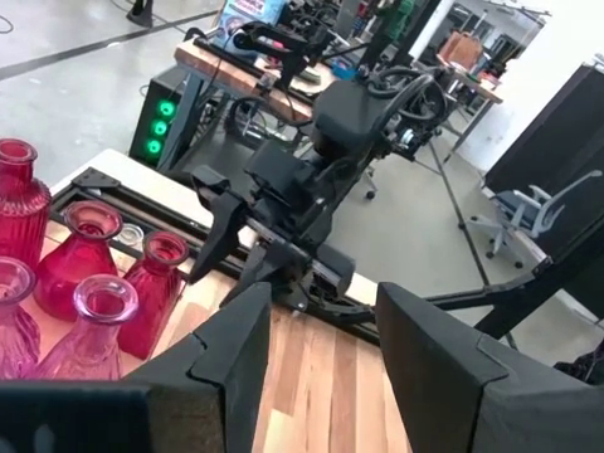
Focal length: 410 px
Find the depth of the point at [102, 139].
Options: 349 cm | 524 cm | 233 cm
233 cm
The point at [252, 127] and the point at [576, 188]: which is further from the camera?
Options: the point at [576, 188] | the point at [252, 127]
the point at [576, 188]
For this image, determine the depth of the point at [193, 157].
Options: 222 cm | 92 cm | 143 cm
222 cm
